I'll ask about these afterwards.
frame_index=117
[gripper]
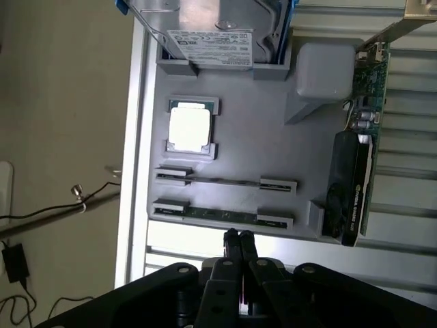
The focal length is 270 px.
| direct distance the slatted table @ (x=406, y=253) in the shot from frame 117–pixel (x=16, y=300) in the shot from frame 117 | 165.4 cm |
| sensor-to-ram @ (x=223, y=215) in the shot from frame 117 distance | 27.8 cm |
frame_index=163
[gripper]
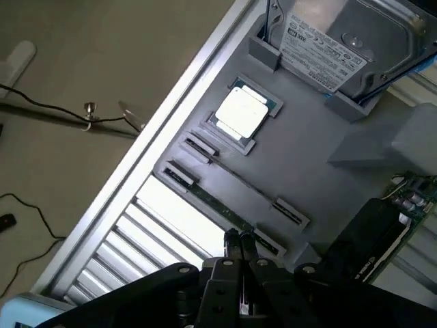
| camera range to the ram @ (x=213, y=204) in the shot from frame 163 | 26.4 cm |
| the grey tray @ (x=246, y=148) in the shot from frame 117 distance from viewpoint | 28.5 cm |
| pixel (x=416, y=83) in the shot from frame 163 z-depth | 26.8 cm |
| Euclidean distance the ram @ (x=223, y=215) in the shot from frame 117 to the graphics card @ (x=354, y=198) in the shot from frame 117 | 12.6 cm |
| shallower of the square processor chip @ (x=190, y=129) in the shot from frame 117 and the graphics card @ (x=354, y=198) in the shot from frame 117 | The graphics card |
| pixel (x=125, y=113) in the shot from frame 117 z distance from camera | 118.9 cm |
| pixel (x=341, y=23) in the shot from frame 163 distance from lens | 15.7 cm |
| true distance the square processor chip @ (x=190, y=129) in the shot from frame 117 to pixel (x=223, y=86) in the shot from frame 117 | 5.9 cm |
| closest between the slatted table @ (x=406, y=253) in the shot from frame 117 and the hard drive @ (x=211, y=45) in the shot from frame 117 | The hard drive |
